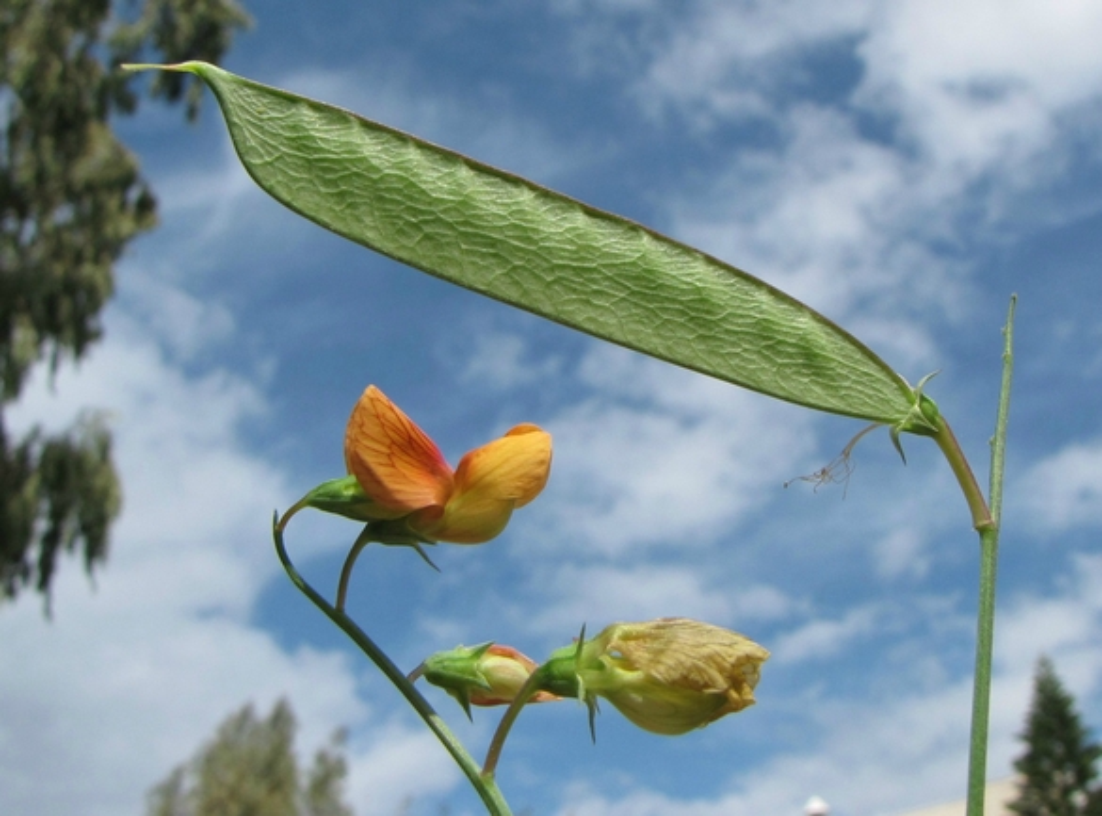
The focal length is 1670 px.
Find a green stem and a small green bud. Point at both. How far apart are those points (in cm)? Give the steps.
Green stem: pixel (509, 722), depth ≈ 11.6 cm
Small green bud: pixel (481, 675), depth ≈ 12.7 cm
Offset across the image ≈ 0.3 cm
Depth offset = 12.7 - 11.6 = 1.1 cm
Total distance = sqrt(offset across the image^2 + depth offset^2) = sqrt(0.3^2 + 1.1^2) = 1.1 cm
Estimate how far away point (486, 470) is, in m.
0.12
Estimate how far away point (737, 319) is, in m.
0.11
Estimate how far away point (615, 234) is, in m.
0.11
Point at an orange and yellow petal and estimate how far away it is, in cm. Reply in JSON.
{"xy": [394, 458], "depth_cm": 12.2}
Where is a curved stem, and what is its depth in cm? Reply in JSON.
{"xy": [963, 475], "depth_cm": 10.1}
